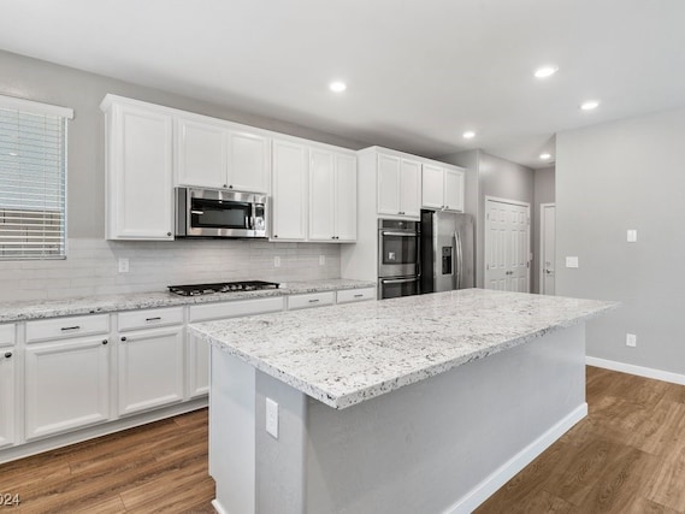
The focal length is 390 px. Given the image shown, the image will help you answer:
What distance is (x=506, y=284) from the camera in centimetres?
606

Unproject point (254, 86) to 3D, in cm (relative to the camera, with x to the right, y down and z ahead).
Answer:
(-74, -144, 327)

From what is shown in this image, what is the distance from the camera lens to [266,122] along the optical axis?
4021 millimetres

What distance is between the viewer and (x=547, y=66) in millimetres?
2925

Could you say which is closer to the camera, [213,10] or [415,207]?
[213,10]

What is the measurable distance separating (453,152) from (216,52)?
12.5 feet

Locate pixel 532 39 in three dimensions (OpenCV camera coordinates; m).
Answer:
(1.23, -1.41, 2.53)

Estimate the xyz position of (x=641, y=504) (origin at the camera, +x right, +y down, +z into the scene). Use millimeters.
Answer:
(1535, 1276, 2024)

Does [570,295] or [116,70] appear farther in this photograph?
[570,295]

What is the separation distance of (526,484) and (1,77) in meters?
4.22

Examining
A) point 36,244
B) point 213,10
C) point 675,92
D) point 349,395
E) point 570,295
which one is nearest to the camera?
point 349,395

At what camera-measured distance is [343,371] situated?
46.5 inches

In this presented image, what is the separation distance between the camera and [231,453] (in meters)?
1.70

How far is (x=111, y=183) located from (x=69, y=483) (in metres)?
1.95

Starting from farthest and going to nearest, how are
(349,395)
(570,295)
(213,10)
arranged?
1. (570,295)
2. (213,10)
3. (349,395)

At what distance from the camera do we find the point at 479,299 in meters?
2.75

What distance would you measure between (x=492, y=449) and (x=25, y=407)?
2732 millimetres

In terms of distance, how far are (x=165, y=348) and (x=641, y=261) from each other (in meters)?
4.58

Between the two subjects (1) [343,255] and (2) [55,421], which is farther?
(1) [343,255]

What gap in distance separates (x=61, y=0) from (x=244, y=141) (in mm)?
1579

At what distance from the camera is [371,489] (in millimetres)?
1446

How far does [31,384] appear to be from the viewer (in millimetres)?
2352

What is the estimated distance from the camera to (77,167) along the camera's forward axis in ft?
9.63
